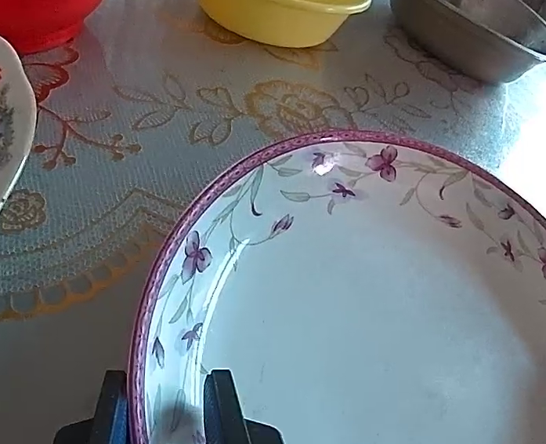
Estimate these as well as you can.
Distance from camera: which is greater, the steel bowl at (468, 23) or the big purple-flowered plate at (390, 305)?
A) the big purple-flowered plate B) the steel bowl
B
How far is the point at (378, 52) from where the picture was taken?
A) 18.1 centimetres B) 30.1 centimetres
B
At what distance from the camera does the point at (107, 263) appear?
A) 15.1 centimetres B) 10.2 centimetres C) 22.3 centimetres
A
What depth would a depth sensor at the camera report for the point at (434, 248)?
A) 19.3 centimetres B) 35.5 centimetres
A
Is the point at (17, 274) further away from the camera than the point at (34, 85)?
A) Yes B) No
B
